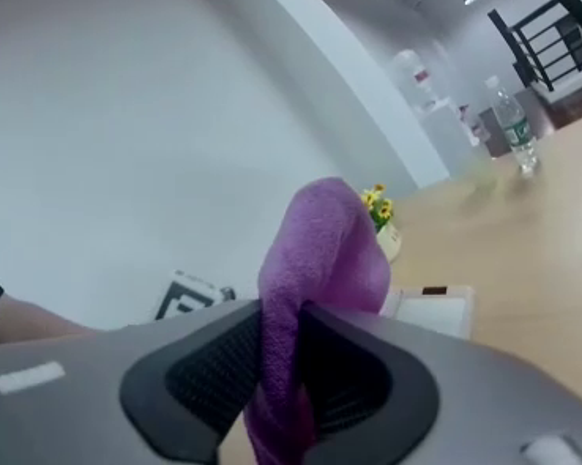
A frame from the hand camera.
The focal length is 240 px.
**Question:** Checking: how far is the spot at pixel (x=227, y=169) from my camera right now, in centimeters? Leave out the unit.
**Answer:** 86.9

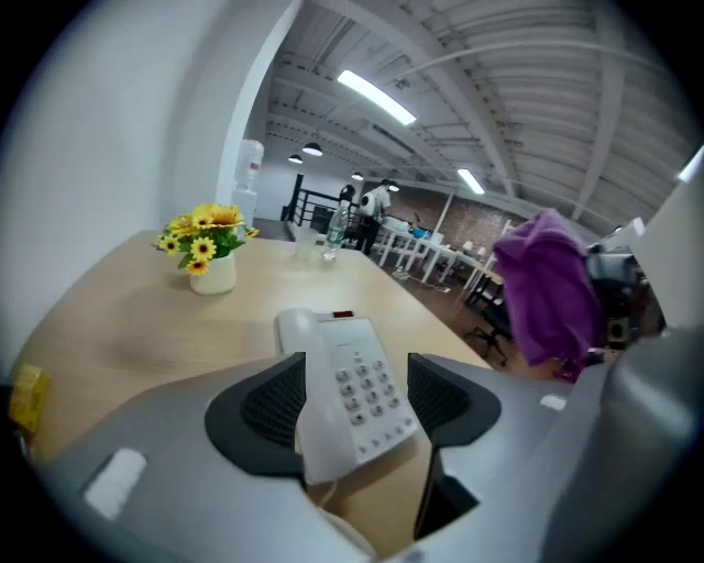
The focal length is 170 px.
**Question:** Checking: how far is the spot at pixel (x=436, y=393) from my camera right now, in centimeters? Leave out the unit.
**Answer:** 5.9

